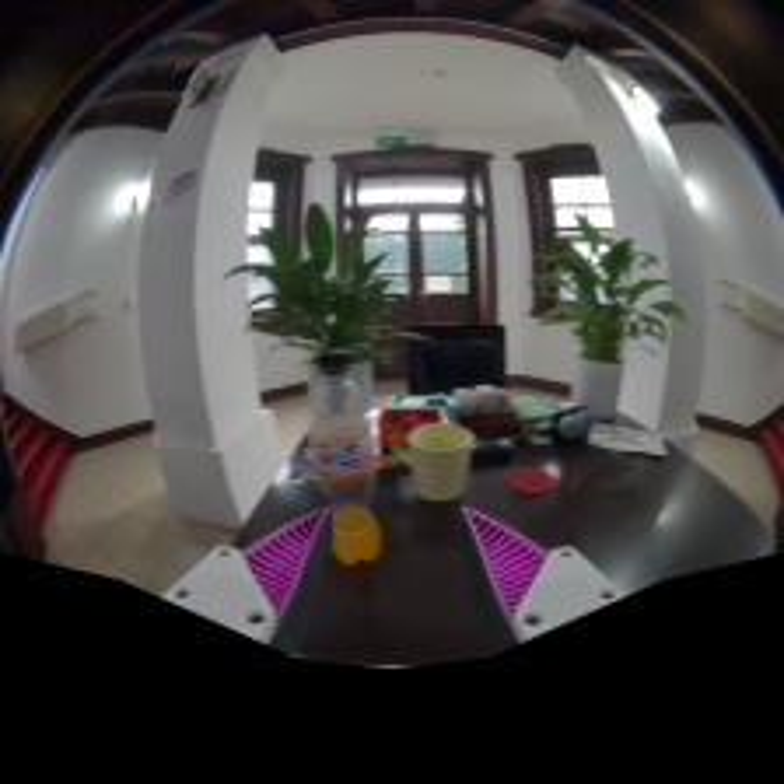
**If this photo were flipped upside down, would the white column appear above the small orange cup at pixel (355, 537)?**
no

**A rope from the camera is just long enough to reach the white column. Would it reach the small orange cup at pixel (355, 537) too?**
yes

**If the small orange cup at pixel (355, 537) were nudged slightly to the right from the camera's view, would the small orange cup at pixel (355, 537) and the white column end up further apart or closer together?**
further apart

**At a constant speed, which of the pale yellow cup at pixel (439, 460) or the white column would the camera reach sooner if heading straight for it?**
the pale yellow cup

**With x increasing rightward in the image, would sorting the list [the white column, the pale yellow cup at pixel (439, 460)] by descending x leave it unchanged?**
no

